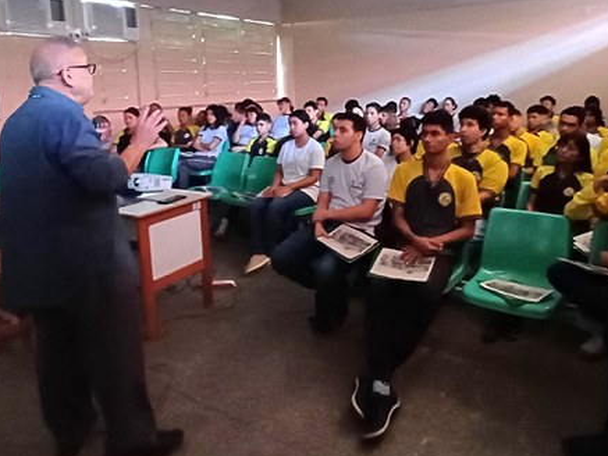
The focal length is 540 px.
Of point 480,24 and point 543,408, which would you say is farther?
point 480,24

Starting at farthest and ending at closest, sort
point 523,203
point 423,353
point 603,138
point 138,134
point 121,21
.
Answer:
point 121,21, point 603,138, point 523,203, point 423,353, point 138,134

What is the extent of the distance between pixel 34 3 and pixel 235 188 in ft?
10.2

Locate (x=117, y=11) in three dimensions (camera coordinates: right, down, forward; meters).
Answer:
(-2.27, -2.64, 6.67)

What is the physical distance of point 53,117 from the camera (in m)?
1.71

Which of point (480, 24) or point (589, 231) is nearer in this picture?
point (589, 231)

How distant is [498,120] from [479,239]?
1.42 meters

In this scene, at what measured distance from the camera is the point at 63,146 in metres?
1.70

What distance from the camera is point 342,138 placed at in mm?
3138

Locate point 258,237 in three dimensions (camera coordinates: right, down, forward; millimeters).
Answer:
(-351, 70, 4183)

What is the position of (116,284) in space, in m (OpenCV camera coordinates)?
(-0.64, 0.19, 1.87)

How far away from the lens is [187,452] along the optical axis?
2074mm

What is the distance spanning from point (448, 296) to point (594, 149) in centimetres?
202

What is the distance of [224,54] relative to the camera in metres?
8.38

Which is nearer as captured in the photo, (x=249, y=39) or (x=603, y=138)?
(x=603, y=138)

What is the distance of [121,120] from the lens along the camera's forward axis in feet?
22.7

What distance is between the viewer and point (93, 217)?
5.94ft

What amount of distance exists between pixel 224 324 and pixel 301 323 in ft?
1.47

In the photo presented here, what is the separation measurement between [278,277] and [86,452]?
202 centimetres

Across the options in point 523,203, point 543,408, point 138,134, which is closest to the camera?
point 138,134

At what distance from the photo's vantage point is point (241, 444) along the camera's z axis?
2112 millimetres

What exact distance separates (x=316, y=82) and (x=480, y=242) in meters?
7.13

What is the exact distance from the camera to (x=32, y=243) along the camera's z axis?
5.86ft
